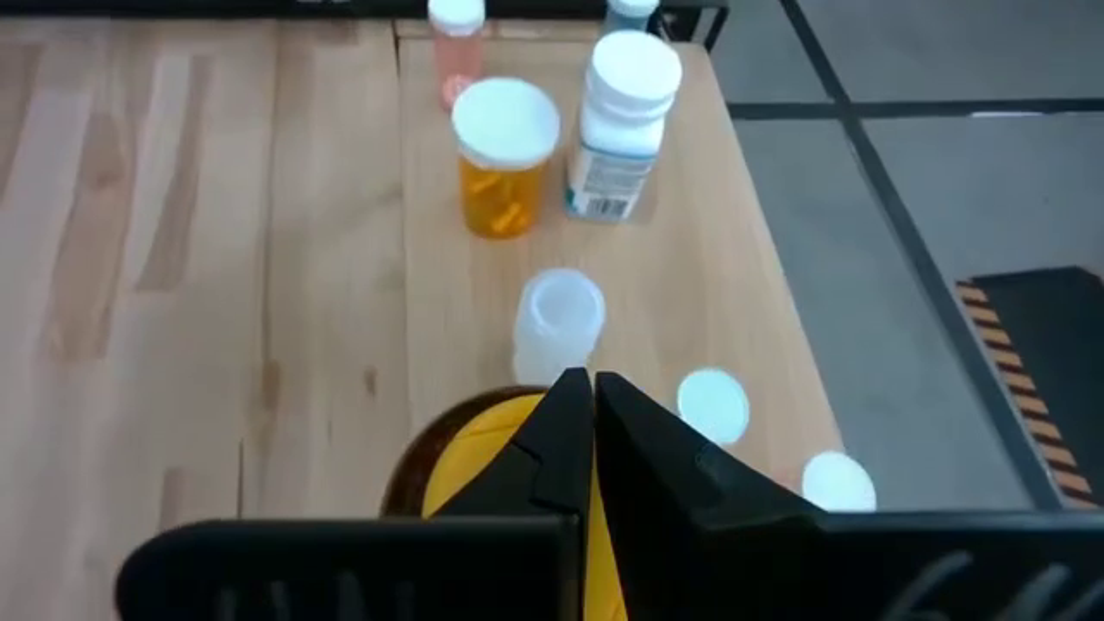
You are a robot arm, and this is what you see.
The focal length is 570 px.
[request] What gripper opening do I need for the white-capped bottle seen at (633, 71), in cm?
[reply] 3.8 centimetres
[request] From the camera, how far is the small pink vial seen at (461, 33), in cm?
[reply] 29.0 centimetres
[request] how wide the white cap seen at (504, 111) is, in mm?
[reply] 45 millimetres
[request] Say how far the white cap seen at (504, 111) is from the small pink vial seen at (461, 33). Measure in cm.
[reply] 8.7 centimetres
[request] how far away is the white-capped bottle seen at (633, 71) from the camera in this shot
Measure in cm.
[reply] 23.6 centimetres
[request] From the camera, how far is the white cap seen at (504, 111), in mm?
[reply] 234 millimetres
